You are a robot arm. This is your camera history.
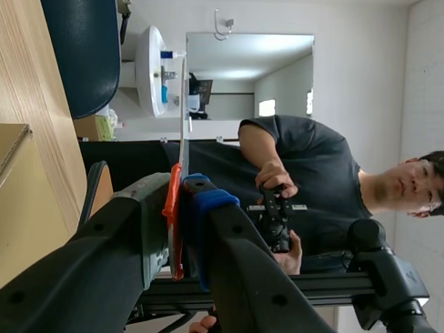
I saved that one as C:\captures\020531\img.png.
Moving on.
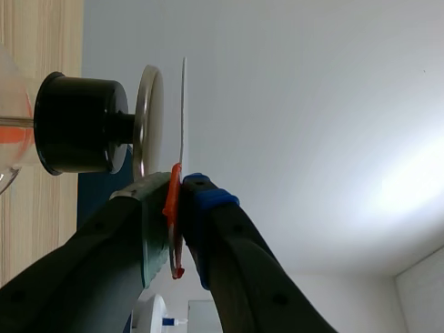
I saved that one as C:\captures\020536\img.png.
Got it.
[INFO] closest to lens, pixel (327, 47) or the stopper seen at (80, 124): the stopper seen at (80, 124)
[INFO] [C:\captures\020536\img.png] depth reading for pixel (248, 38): 105.1 cm
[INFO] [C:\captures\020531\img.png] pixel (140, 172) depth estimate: 111.4 cm
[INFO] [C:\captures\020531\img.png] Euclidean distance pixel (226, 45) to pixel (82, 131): 133.6 cm
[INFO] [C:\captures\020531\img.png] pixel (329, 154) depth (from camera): 111.9 cm
